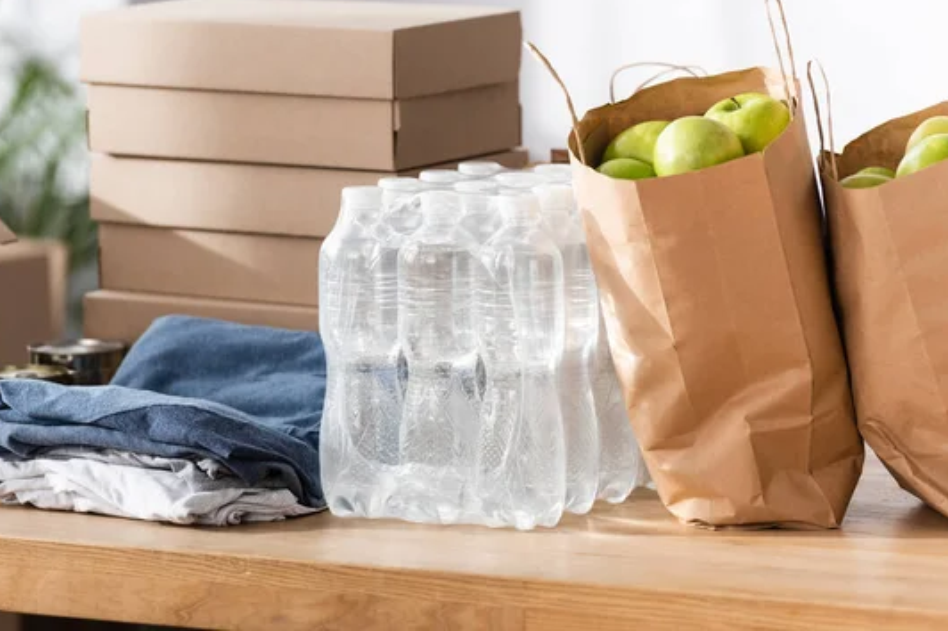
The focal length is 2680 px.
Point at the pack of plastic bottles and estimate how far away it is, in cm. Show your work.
Position in the image: (469, 355)
Edges: (430, 173), (501, 523)
Span in the image = √((501 - 430)² + (523 - 173)²) = 357 px
True span ≈ 24.0 cm
Distance = focal length × true span / span in the image = 2680 × 24.0 / 357 = 180.2 cm
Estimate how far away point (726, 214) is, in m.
1.711
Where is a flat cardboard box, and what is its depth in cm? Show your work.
Position in the image: (300, 45)
Edges: (82, 45), (517, 49)
Span in the image = √((517 - 82)² + (49 - 45)²) = 435 px
True span ≈ 36.7 cm
Distance = focal length × true span / span in the image = 2680 × 36.7 / 435 = 226.1 cm
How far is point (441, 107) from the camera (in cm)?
225.4
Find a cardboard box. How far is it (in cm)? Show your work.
Position in the image: (228, 193)
Edges: (93, 196), (524, 164)
Span in the image = √((524 - 93)² + (196 - 164)²) = 432 px
True span ≈ 37.3 cm
Distance = focal length × true span / span in the image = 2680 × 37.3 / 432 = 231.4 cm
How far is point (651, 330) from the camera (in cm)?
173.5
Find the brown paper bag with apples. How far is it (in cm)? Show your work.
Position in the image: (722, 312)
Edges: (669, 82), (781, 526)
Span in the image = √((781 - 669)² + (526 - 82)²) = 458 px
True span ≈ 29.7 cm
Distance = focal length × true span / span in the image = 2680 × 29.7 / 458 = 173.8 cm
